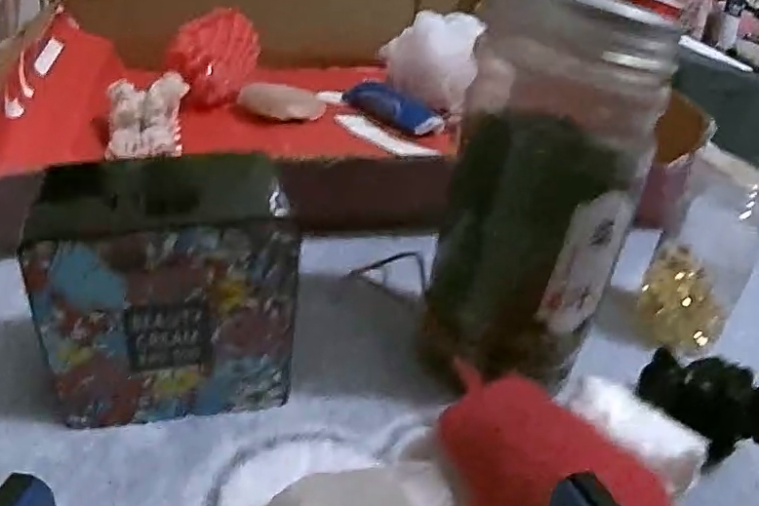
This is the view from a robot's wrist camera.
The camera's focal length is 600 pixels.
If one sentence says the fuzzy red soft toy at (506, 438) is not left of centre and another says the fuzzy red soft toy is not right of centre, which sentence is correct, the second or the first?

The first.

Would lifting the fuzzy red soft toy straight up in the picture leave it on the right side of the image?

Yes.

